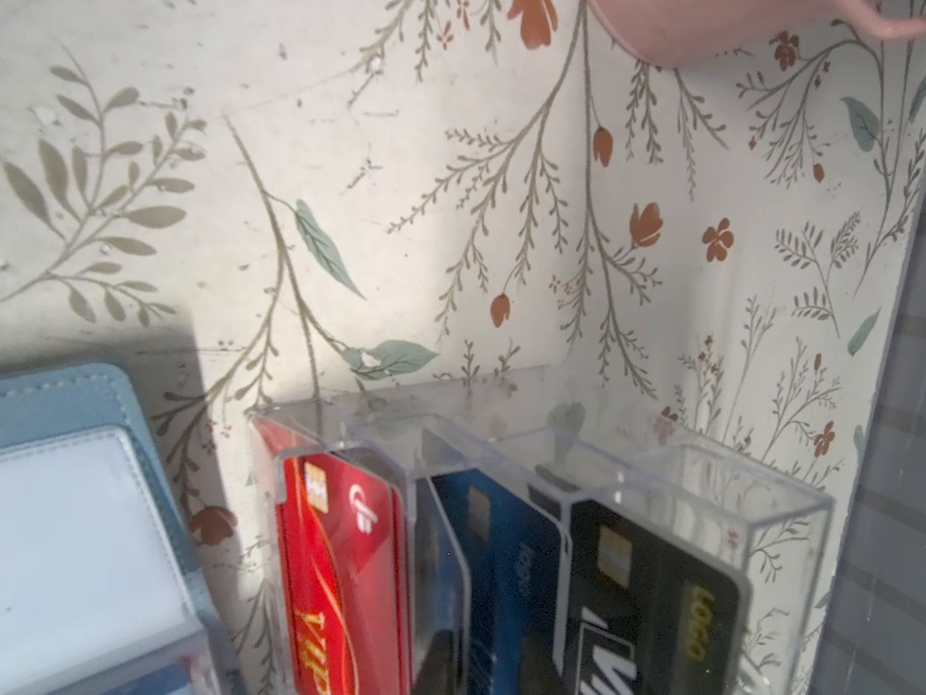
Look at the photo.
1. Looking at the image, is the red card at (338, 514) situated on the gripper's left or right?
Left
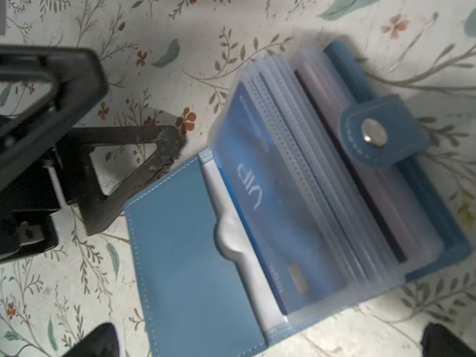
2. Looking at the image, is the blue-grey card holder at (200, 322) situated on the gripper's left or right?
Left
